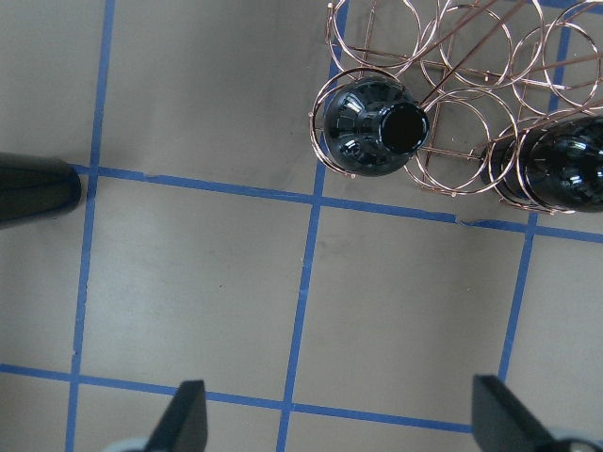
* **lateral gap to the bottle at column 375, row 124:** right by 0.025 metres
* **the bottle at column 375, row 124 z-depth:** 0.227 metres
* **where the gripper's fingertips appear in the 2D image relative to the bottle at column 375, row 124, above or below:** below
